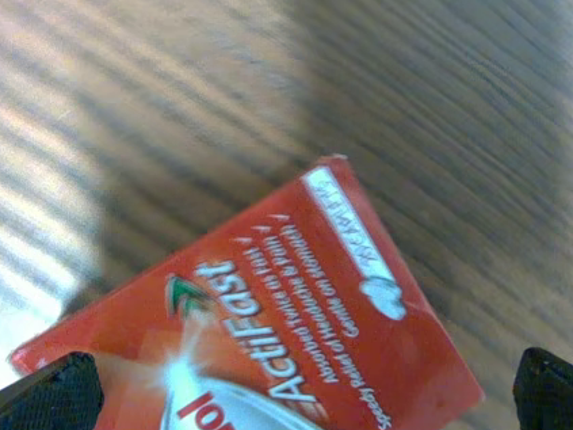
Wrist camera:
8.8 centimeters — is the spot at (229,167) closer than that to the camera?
No.
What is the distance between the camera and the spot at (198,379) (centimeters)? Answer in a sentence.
The estimated depth of the spot at (198,379) from the camera is 9.9 centimeters.
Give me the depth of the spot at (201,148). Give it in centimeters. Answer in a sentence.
The spot at (201,148) is at a depth of 12.9 centimeters.
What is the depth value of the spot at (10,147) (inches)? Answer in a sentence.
The spot at (10,147) sits 4.8 inches from the camera.
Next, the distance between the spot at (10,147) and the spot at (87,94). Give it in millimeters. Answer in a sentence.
Measured point to point, the spot at (10,147) and the spot at (87,94) are 26 millimeters apart.
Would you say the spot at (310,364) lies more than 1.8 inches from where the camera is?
Yes.
